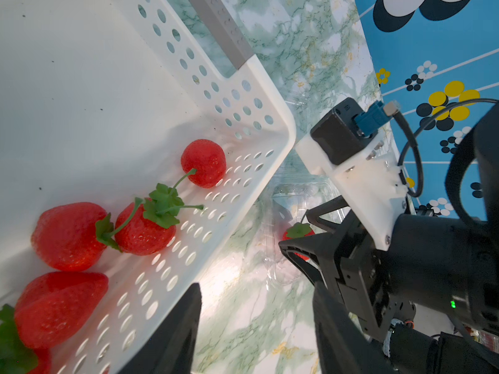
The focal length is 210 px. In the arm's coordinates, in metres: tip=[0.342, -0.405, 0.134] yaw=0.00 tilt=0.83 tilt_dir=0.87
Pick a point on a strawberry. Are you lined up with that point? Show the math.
Strawberry: pixel (59, 300)
Spot straight below the gripper: (179, 251)
Gap right in the picture ~ -0.076 m
Gap up in the picture ~ -0.013 m
Picture right, in the arm's axes = (cos(yaw), sin(yaw)) = (cos(0.00), sin(0.00)) = (1.000, 0.000)
Picture up, in the arm's axes = (-sin(yaw), cos(yaw)) = (0.000, 1.000)
Move = gap right * picture right + gap up * picture up = -0.076 * (1.000, 0.000) + (-0.013) * (0.000, 1.000) = (-0.076, -0.013) m
New position = tip + move = (0.342, -0.405) + (-0.076, -0.013) = (0.266, -0.418) m
Distance to move = sqrt((-0.076)**2 + (-0.013)**2) = 0.077 m
Lined up (within 0.02 m)? 0.077 >= 0.02, so no
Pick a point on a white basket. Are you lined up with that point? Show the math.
White basket: pixel (67, 126)
Spot straight below the gripper: (179, 251)
Gap right in the picture ~ -0.084 m
Gap up in the picture ~ 0.090 m
Picture right, in the arm's axes = (cos(yaw), sin(yaw)) = (cos(0.00), sin(0.00)) = (1.000, 0.000)
Picture up, in the arm's axes = (-sin(yaw), cos(yaw)) = (0.000, 1.000)
Move = gap right * picture right + gap up * picture up = -0.084 * (1.000, 0.000) + 0.090 * (0.000, 1.000) = (-0.084, 0.090) m
New position = tip + move = (0.342, -0.405) + (-0.084, 0.090) = (0.258, -0.315) m
Distance to move = sqrt((-0.084)**2 + 0.090**2) = 0.123 m
Lined up (within 0.02 m)? 0.123 >= 0.02, so no
